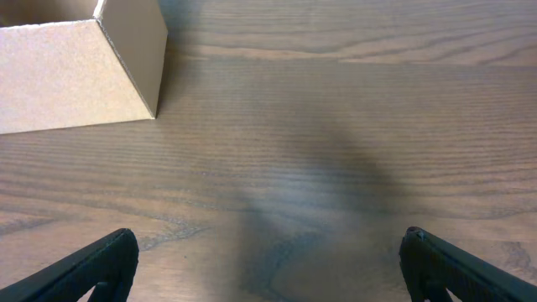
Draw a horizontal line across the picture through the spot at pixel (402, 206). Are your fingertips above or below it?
In the picture, the fingertips are below the spot at pixel (402, 206).
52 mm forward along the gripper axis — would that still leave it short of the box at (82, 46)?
yes
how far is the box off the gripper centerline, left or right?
Roughly 123 mm to the left.
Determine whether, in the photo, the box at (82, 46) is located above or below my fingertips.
In the photo, the box at (82, 46) is above the fingertips.
